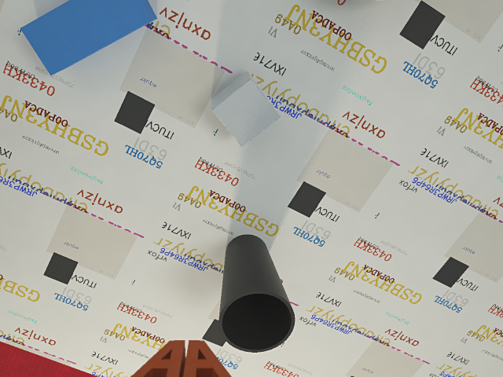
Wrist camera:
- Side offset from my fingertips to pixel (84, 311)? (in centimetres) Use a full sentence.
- Compared with the fingertips, pixel (84, 311) sits off to the side by 15.1 cm to the left.
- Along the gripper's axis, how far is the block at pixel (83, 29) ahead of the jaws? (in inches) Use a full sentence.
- Along where the gripper points, the separation between its tips and the block at pixel (83, 29) is 11.3 in.
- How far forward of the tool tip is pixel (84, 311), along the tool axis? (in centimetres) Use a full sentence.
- The along-axis distance from the fingertips to pixel (84, 311) works out to 33.4 cm.
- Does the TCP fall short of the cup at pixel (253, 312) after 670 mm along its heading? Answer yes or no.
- no
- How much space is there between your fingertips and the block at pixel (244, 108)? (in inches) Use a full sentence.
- Measured at the fingertips, my distance to the block at pixel (244, 108) is 11.6 in.
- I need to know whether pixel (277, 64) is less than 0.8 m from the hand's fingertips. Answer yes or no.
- yes
